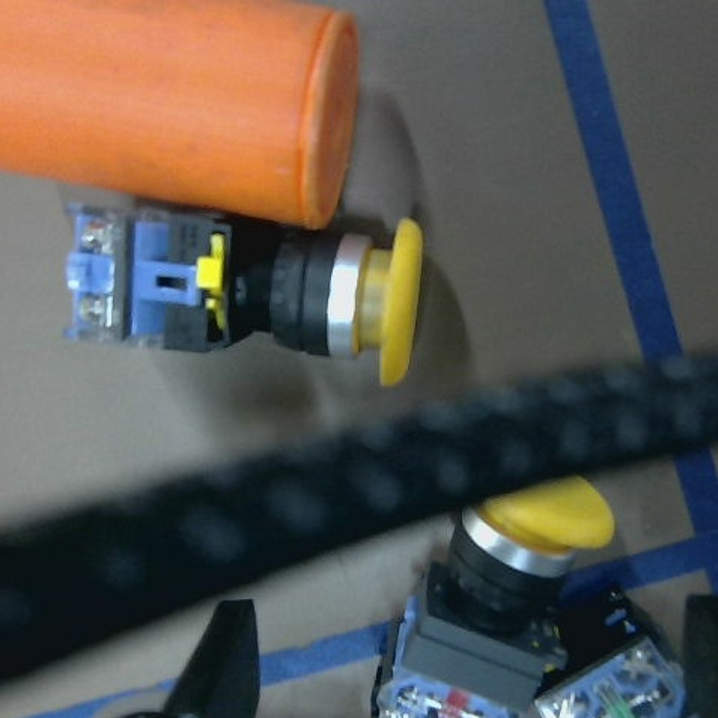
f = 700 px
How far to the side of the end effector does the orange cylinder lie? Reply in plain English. Laterally, the orange cylinder lies away from the gripper tips by 51 mm left.
